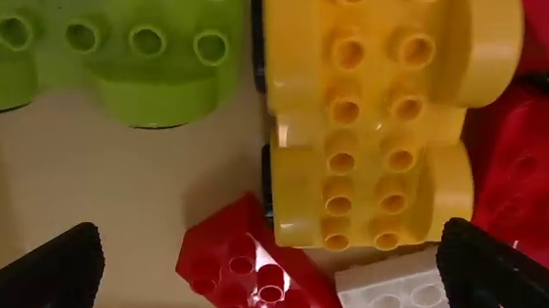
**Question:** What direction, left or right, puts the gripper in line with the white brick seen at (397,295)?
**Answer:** right

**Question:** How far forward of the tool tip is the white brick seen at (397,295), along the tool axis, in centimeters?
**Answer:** 2.7 centimeters

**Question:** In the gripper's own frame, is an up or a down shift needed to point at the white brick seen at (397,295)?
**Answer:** down

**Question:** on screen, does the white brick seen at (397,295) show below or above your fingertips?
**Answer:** below

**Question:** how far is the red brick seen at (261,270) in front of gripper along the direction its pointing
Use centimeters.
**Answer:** 2.5 centimeters

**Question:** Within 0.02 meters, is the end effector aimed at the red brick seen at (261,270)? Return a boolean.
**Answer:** false

